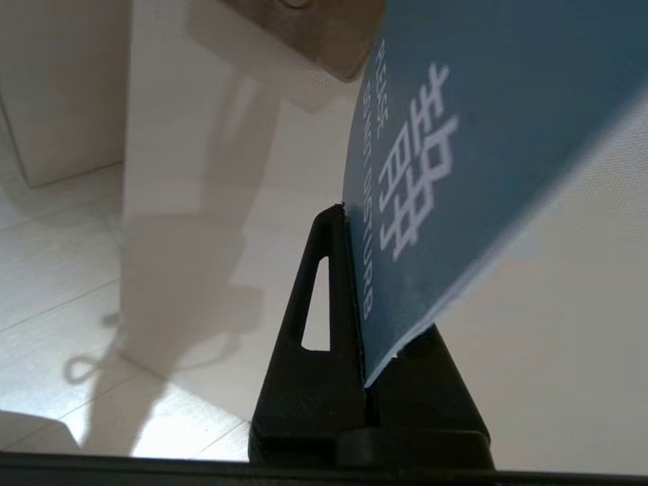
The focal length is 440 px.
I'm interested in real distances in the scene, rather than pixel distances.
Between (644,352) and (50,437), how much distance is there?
87.5 cm

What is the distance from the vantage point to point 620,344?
8.55 inches

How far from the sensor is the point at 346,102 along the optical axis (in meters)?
0.166

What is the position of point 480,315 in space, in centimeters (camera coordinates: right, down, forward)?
(8.7, 4.1, 24.6)

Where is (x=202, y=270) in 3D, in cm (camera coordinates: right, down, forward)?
(-9.7, 2.2, 34.4)

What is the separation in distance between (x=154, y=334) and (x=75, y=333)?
35.1 centimetres

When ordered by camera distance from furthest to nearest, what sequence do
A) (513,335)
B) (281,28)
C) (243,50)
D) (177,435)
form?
(177,435)
(513,335)
(243,50)
(281,28)

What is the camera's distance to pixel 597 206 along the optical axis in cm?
16.2

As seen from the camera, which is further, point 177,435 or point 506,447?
point 177,435

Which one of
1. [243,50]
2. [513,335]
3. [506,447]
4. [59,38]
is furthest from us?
[59,38]

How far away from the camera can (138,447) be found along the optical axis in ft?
2.552

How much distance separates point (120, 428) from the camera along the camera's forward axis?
2.562 ft

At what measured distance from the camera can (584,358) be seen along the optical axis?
238 millimetres

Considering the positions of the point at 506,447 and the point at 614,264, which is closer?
the point at 614,264

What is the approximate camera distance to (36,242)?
2.820 feet

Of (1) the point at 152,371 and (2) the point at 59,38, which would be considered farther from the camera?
(1) the point at 152,371

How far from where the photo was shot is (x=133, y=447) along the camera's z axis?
0.775m

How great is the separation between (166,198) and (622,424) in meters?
0.323

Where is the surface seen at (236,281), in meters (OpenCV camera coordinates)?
(-0.069, 0.030, 0.338)

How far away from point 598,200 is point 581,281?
50mm

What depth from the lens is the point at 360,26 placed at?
12.3cm

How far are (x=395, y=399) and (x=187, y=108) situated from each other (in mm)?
176

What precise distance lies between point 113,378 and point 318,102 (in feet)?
2.682
